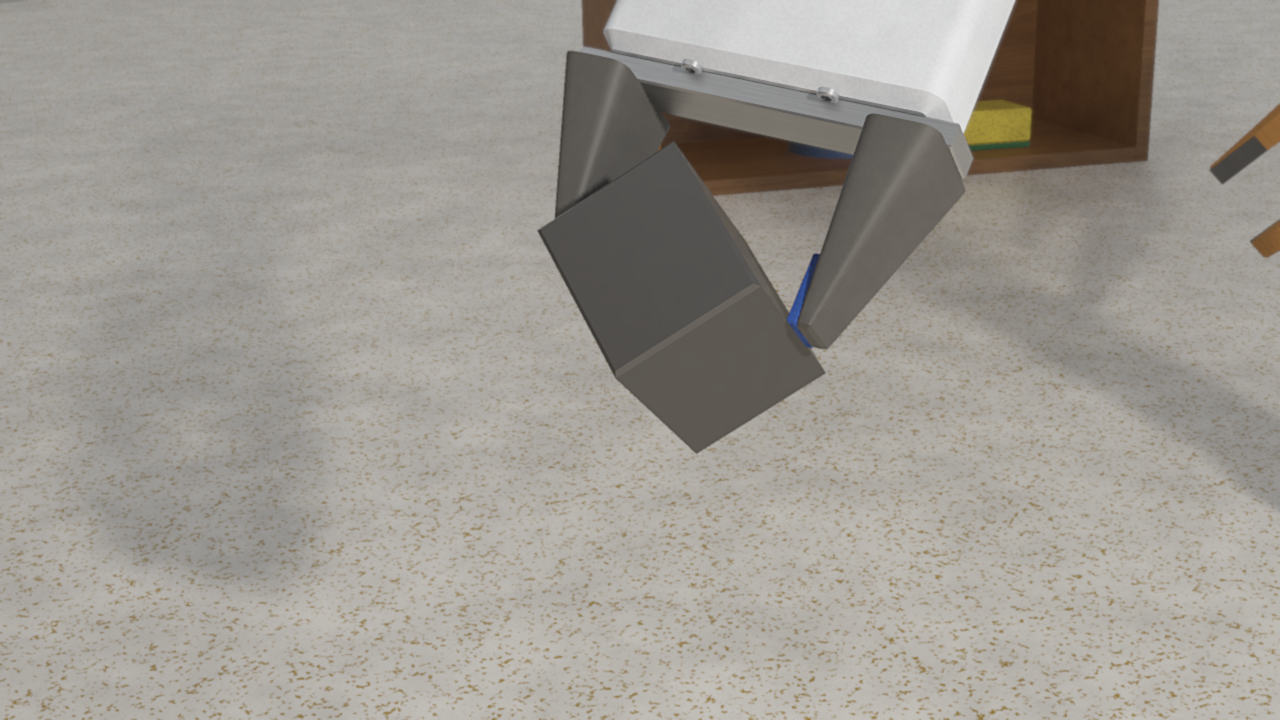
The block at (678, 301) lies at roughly 344 millimeters from the camera.
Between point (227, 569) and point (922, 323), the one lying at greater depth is point (922, 323).
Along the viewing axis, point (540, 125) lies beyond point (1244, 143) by 1031 millimeters.
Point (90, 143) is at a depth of 1934 millimeters.
